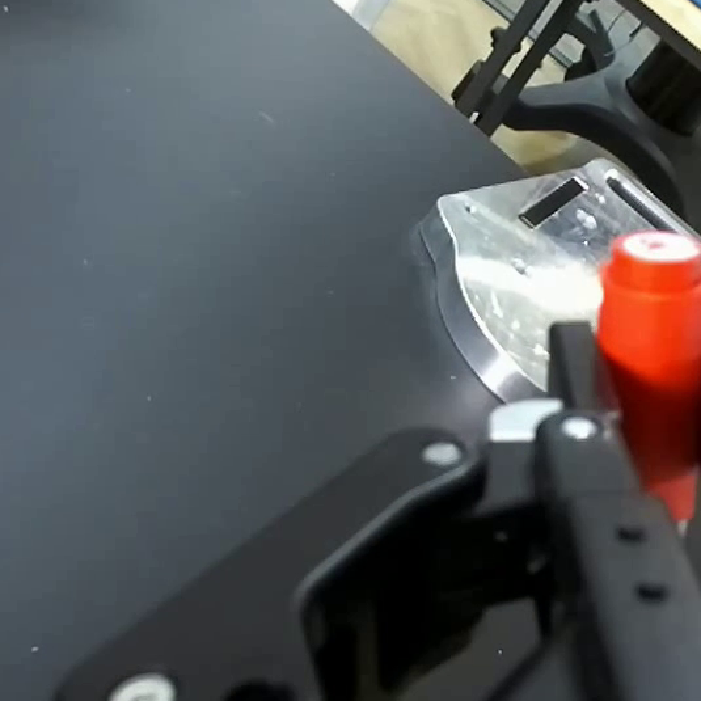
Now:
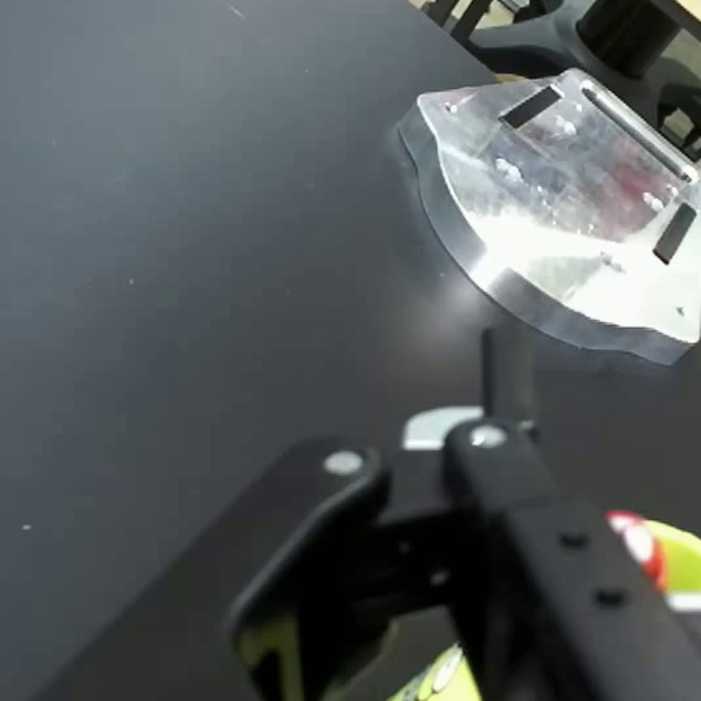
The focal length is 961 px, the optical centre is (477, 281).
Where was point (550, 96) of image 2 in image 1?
[573, 189]
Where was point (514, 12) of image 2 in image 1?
[566, 67]
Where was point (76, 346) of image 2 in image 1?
[92, 465]
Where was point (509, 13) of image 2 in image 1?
[561, 69]
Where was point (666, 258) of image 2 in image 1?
hidden
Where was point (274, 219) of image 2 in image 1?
[290, 328]
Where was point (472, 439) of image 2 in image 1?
on the gripper
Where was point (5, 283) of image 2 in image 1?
[30, 404]
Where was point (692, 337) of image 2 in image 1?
out of view
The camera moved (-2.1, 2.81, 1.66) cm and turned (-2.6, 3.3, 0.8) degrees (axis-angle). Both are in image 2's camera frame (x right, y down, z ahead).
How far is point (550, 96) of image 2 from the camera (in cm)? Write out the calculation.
Match in image 1: (573, 189)
Lens distortion: small
Corrected for the turn = (573, 189) rotated by (2.6, -3.3, -0.8) degrees = (516, 144)
Disparity in y = 144 - 96 = 48 px
Pixels from centre = 144 - 281 = -137 px
Depth = (focal length * move down - pixels from centre * move ahead) / disparity = (961 * 2.81 - (-137) * 1.66) / 48 = (2700.41 - (-227.42)) / 48 = 2927.83 / 48 = 61.0 cm
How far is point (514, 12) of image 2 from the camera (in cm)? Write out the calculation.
Match in image 1: (566, 67)
Lens distortion: small
Corrected for the turn = (566, 67) rotated by (2.6, -3.3, -0.8) degrees = (508, 21)
Disparity in y = 21 - 12 = 9 px, too small to triangulate
Depth ≈ 300.3 cm
